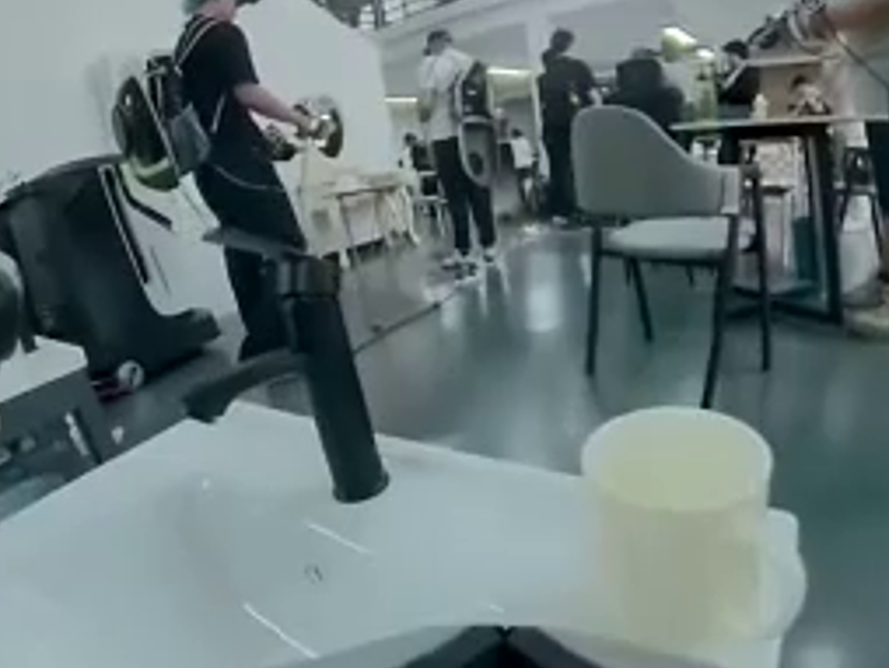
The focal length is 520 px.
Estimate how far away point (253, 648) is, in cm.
29.1
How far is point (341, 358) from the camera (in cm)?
35.0
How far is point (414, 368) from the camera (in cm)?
198.6
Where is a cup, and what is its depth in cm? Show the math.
Pixel: (677, 533)
Edges: (596, 529), (768, 529)
Apparent size = 768 - 596 = 172 px
Real size ≈ 7.2 cm
Distance from the camera = focal length · real size / apparent size = 520 · 7.2 / 172 = 21.8 cm
